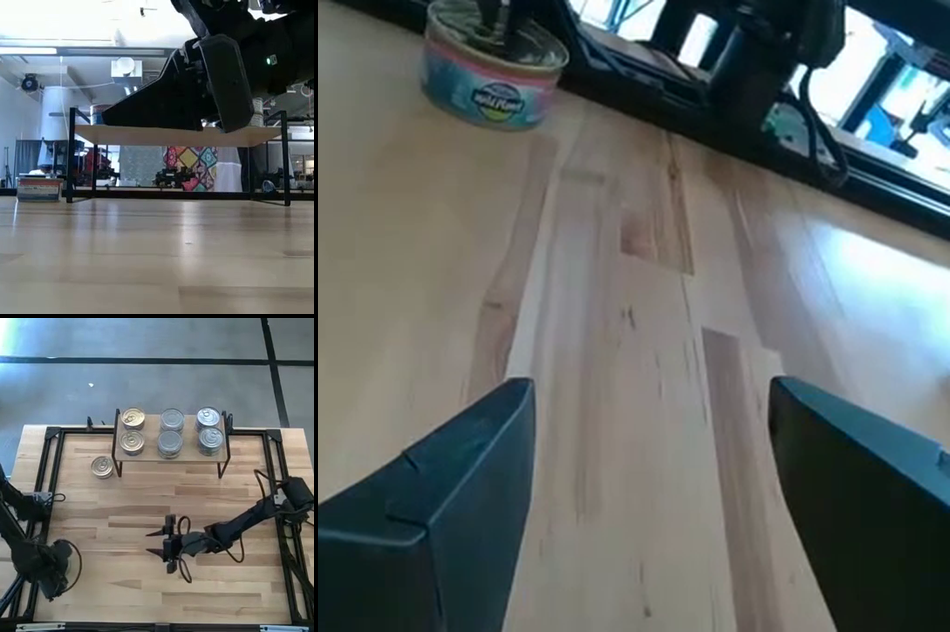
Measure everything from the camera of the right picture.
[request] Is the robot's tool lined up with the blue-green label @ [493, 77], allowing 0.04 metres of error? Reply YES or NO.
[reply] NO
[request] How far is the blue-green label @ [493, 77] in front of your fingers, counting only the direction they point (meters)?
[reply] 0.271
